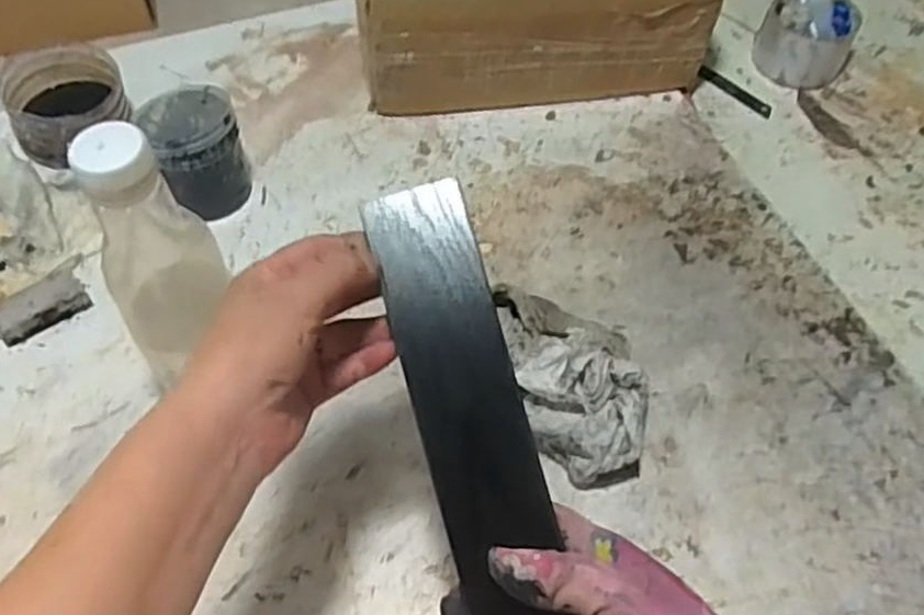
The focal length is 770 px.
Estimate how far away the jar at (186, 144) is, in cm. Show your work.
Edge pixels: (172, 89), (235, 212)
True size ≈ 11.6 cm
Apparent size = √((235 - 172)² + (212 - 89)²) = 138 px
Distance from the camera = focal length × true size / apparent size = 770 × 11.6 / 138 = 64.7 cm
